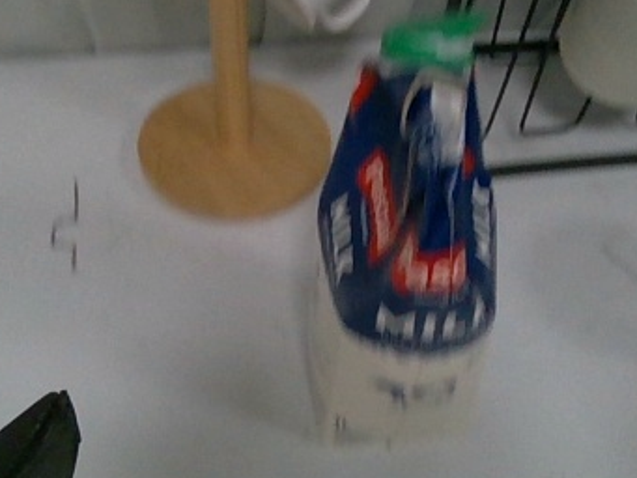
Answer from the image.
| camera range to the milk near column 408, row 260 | 0.238 m. |
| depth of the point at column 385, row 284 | 0.254 m. |
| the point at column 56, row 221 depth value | 0.446 m. |
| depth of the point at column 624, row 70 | 0.416 m. |
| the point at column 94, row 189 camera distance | 0.462 m. |
